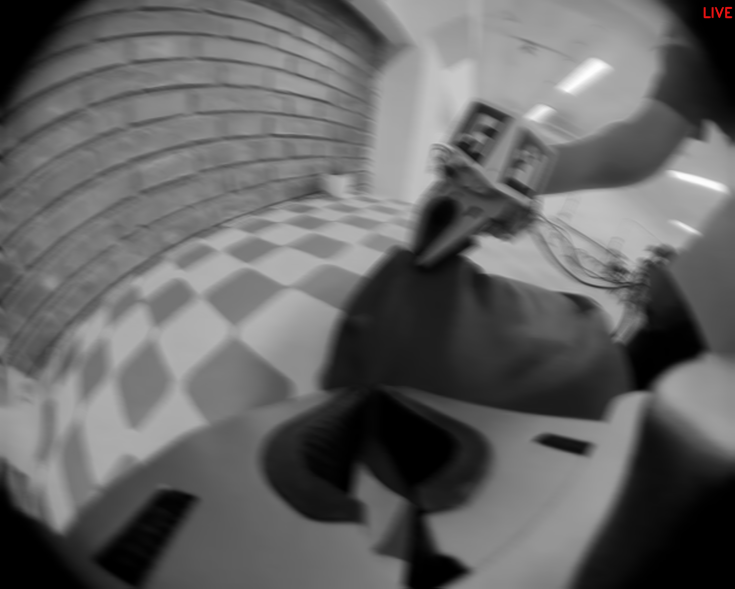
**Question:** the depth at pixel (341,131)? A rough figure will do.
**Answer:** 20 in

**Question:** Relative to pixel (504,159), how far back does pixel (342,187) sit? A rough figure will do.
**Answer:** 17 in

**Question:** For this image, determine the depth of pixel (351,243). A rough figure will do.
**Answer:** 11 in

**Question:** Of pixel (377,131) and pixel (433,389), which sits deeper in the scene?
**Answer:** pixel (377,131)

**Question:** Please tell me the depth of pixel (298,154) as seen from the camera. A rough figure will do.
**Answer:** 17 in

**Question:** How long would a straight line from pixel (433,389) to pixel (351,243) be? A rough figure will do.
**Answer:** 9 in

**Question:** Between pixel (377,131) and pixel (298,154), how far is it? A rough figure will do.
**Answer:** 18 in

